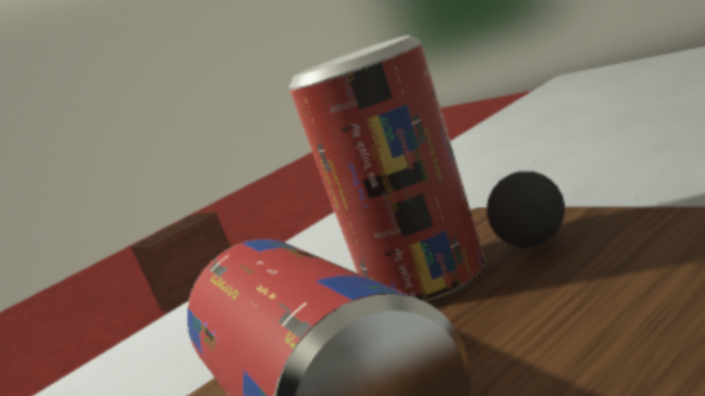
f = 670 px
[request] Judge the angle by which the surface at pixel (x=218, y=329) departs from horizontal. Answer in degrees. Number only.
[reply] 53
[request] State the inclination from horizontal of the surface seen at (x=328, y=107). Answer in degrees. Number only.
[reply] 90
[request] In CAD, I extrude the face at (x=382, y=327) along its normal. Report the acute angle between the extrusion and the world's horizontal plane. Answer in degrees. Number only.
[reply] 0
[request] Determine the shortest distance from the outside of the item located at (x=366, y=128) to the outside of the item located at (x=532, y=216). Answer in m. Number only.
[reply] 0.008
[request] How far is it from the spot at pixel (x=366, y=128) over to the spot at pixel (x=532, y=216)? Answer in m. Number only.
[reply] 0.096
